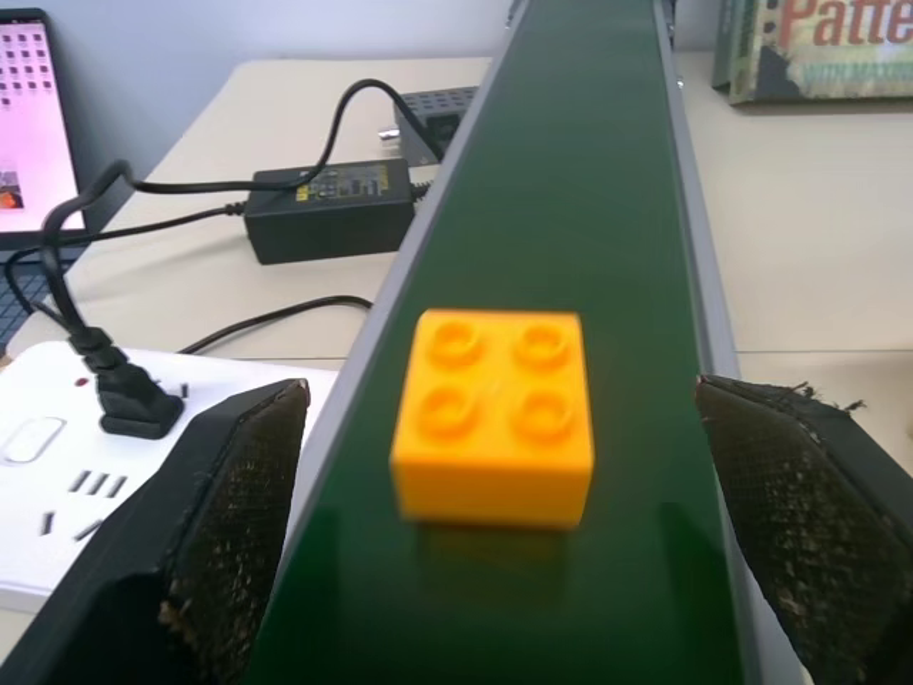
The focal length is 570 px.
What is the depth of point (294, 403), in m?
0.095
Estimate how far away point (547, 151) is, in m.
0.229
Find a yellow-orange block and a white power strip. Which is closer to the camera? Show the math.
Yellow-orange block: at (492, 414), depth ~ 9.8 cm
White power strip: at (59, 471), depth ~ 18.7 cm
Compare the depths: 9.8 < 18.7
Closer to the camera: yellow-orange block
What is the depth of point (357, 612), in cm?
9.5
